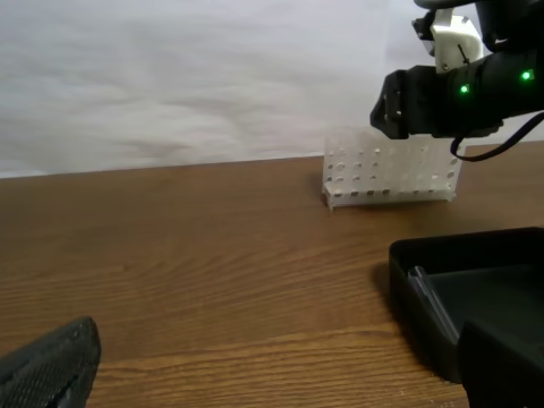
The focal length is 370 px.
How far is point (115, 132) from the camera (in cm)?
57.9
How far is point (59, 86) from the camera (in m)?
0.532
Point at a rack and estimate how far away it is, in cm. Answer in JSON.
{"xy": [391, 179], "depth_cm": 49.0}
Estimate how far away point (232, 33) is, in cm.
53.5
